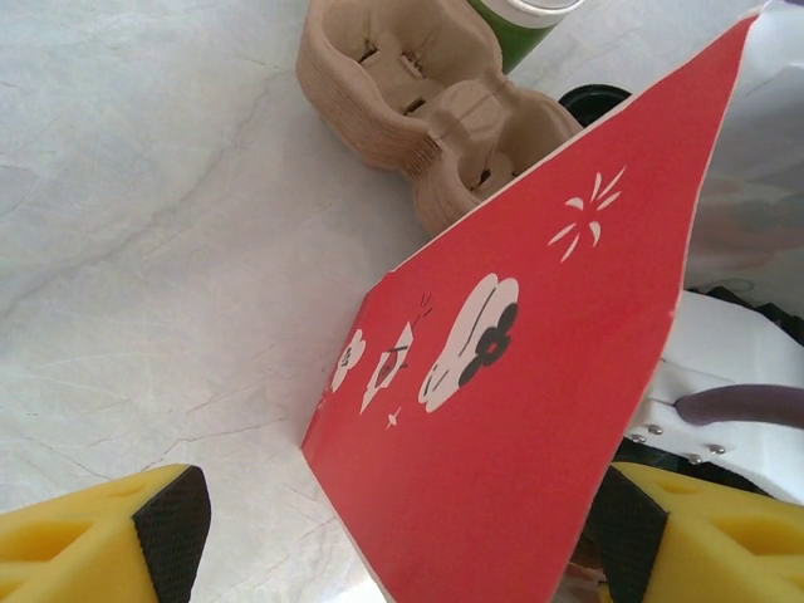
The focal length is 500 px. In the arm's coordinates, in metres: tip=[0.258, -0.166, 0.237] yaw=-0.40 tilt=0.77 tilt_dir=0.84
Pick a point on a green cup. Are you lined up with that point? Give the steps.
Green cup: pixel (520, 24)
Where the gripper would land if lowered straight down: (287, 452)
Error right in the image ≈ 0.116 m
Error up in the image ≈ 0.249 m
Image right, in the arm's axes = (cos(yaw), sin(yaw)) = (cos(-0.40), sin(-0.40)) = (0.921, -0.389)
Image up, in the arm's axes = (-sin(yaw), cos(yaw)) = (0.389, 0.921)
Move = error right · image right + error up · image up = 0.116 · (0.921, -0.389) + 0.249 · (0.389, 0.921) = (0.204, 0.184) m
New position = tip + move = (0.258, -0.166) + (0.204, 0.184) = (0.462, 0.018) m
Distance to move = √(0.204² + 0.184²) = 0.275 m
Lined up (within 0.02 m)? 0.275 ≥ 0.02, so no
